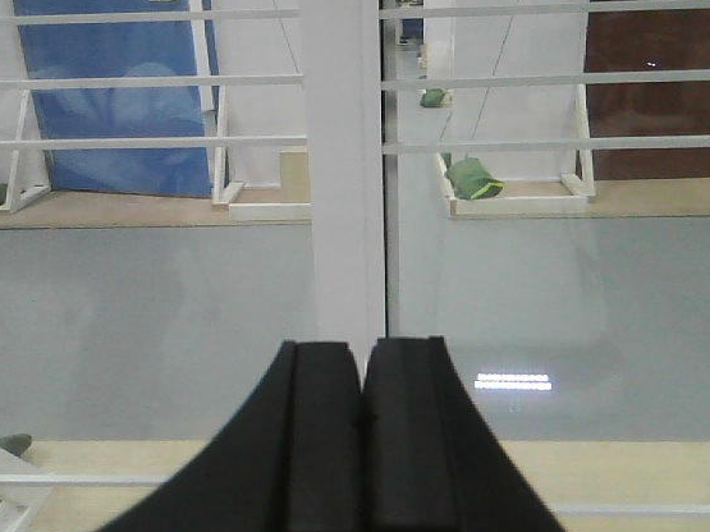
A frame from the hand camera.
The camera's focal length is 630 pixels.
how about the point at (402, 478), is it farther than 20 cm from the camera No
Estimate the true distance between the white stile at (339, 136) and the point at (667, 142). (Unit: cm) 33.0
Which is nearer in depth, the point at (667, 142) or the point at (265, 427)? point at (265, 427)
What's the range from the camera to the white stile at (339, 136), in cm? 63.9
